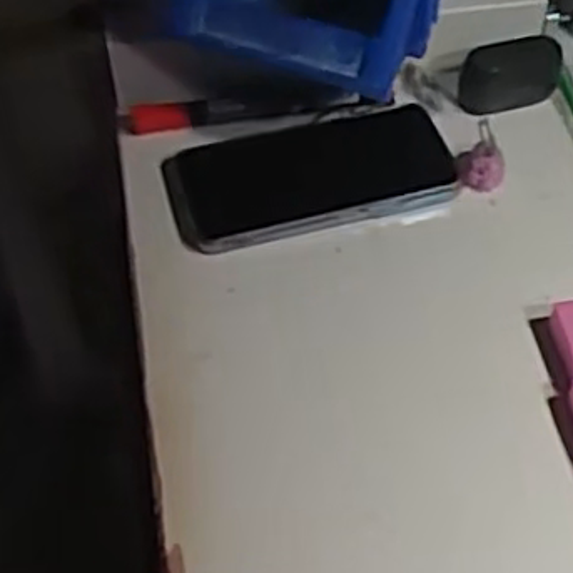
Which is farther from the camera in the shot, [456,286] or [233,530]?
[456,286]

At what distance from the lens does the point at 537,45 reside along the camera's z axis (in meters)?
0.565

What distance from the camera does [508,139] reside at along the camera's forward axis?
56.5 cm

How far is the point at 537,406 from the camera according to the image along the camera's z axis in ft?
1.505

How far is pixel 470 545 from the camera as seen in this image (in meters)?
0.424

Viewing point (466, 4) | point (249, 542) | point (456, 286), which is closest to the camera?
point (249, 542)

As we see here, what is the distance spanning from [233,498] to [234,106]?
23.6 cm

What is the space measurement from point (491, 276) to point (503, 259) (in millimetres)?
12

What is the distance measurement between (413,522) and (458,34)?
0.972 ft

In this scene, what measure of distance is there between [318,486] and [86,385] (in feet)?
2.324

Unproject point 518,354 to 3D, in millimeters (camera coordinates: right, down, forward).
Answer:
(112, 33, 477)

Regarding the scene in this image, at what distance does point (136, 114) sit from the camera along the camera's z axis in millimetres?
574

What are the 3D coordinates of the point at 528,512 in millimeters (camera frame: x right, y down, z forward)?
(105, 97, 429)

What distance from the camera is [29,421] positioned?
3.800ft

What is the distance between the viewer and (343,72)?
1.606 ft

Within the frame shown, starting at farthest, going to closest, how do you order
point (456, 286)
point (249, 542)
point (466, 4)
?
1. point (466, 4)
2. point (456, 286)
3. point (249, 542)

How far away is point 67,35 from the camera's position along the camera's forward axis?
79.3 centimetres

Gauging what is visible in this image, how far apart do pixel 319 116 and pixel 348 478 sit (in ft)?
0.730

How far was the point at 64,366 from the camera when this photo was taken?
3.633 ft

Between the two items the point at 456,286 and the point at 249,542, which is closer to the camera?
the point at 249,542

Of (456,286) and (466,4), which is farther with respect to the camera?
(466,4)

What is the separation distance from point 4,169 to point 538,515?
2.242 feet

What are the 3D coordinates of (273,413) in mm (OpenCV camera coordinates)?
(-6, 58, 468)
